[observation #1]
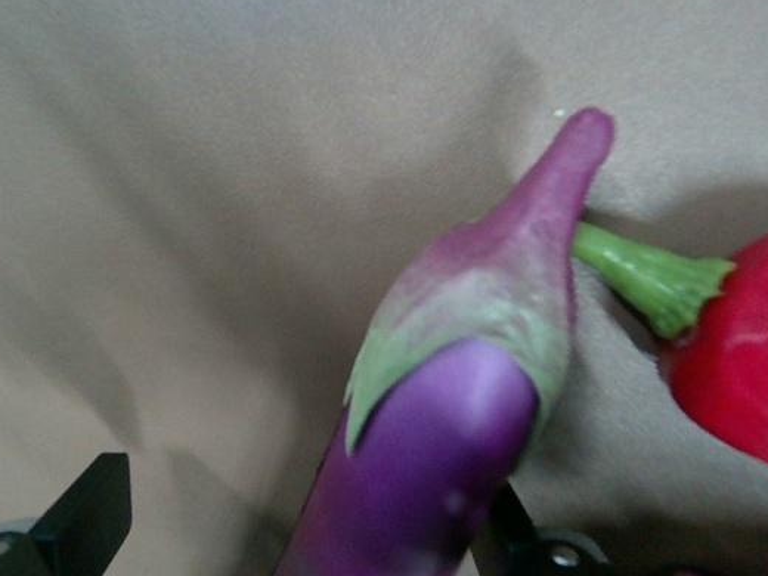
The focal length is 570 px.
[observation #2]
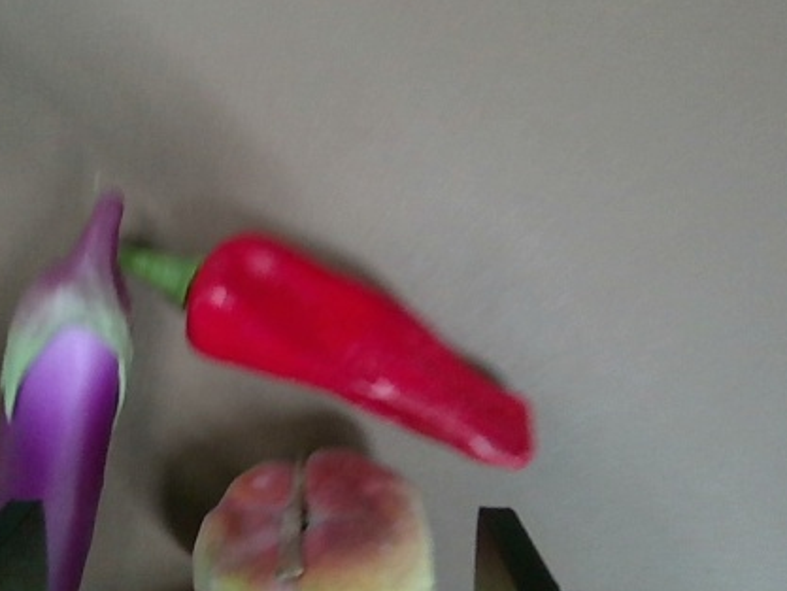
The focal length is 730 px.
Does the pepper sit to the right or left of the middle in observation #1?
right

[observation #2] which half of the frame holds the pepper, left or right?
left

